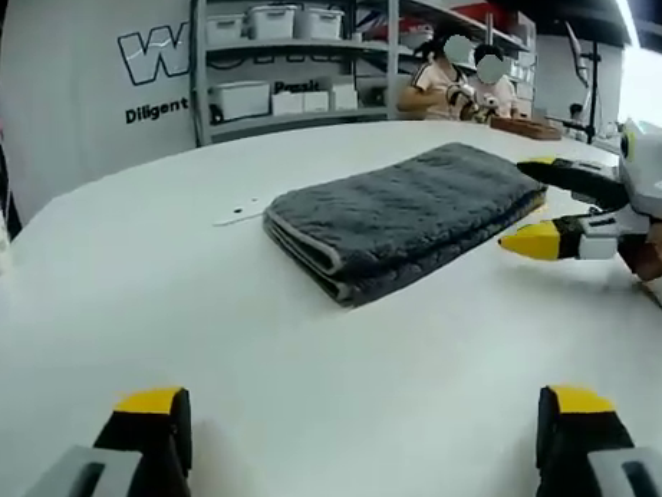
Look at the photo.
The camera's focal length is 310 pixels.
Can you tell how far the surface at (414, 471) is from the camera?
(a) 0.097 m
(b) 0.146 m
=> a
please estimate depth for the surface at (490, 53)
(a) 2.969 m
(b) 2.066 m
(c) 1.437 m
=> c
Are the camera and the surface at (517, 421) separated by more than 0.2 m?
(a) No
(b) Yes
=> a
